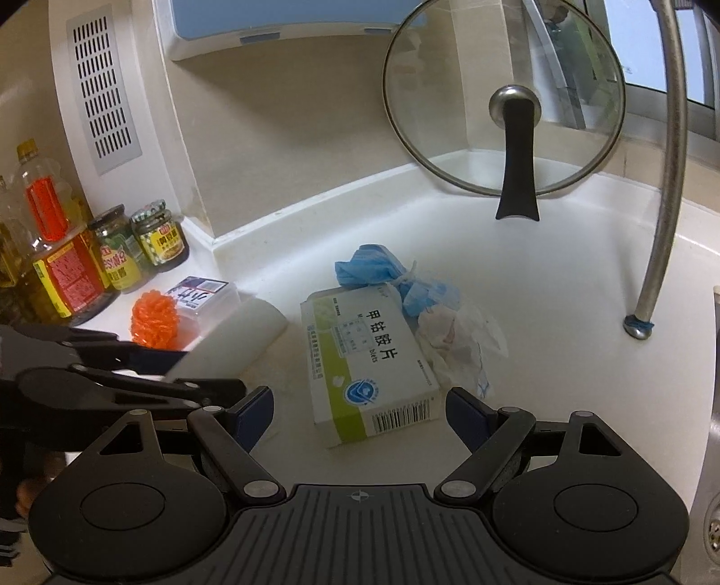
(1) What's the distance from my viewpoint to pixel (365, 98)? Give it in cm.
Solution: 37cm
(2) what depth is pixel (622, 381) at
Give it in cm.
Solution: 17cm
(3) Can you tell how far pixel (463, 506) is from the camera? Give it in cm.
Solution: 5cm
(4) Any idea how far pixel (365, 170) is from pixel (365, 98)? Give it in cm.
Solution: 10cm
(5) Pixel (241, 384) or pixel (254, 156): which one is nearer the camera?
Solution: Pixel (241, 384)
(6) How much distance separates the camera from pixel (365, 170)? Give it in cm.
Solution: 42cm
